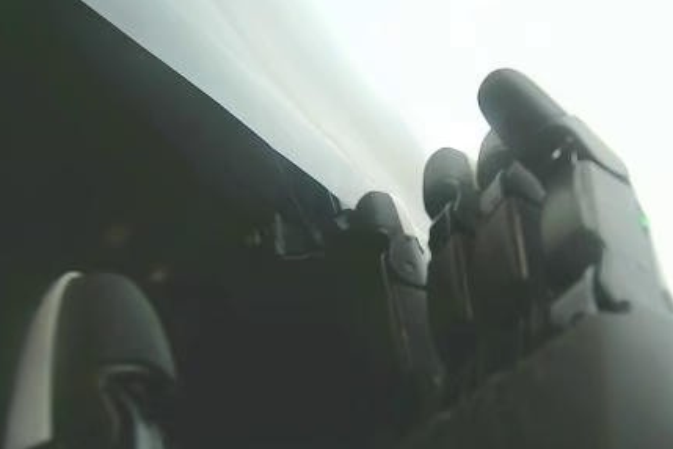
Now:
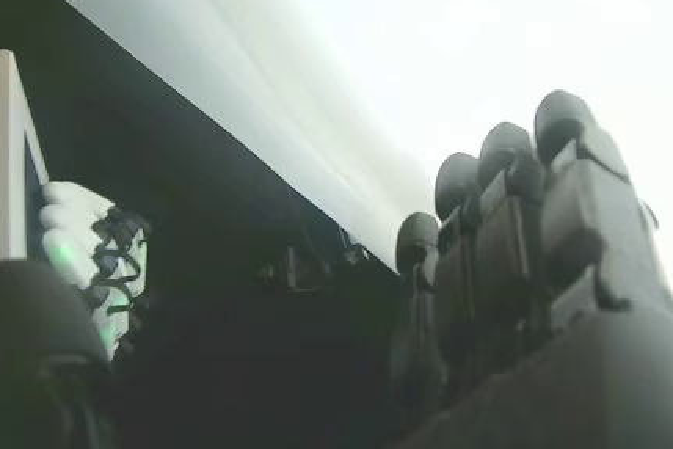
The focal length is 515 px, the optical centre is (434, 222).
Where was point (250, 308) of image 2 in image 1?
[238, 276]
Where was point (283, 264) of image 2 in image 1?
[271, 231]
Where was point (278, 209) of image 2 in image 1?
[263, 174]
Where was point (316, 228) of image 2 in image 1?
[304, 193]
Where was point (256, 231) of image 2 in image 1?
[241, 197]
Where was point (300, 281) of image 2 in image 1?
[289, 248]
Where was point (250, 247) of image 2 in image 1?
[235, 214]
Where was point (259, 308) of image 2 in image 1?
[248, 276]
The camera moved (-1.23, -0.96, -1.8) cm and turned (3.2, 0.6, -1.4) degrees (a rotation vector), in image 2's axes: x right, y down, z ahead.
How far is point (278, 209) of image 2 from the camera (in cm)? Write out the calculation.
Match in image 1: (263, 174)
Lens distortion: small
Without the rotation = (263, 174) rotated by (-3.2, -0.6, 1.4) degrees = (259, 199)
Disparity in x = 259 - 278 = -19 px
Pixels from centre = 259 - 434 = -175 px
Depth = (focal length * move right - pixels from centre * move ahead) / disparity = (515 * (-1.23) - (-175) * (-1.8)) / (-19) = (-633.45 - 315) / (-19) = -948.45 / (-19) = 49.9 cm
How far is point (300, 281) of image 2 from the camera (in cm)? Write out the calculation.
Match in image 1: (289, 248)
Lens distortion: small
Without the rotation = (289, 248) rotated by (-3.2, -0.6, 1.4) degrees = (282, 273)
Disparity in x = 282 - 300 = -18 px
Pixels from centre = 282 - 434 = -152 px
Depth = (focal length * move right - pixels from centre * move ahead) / disparity = (515 * (-1.23) - (-152) * (-1.8)) / (-18) = (-633.45 - 273.6) / (-18) = -907.05 / (-18) = 50.4 cm
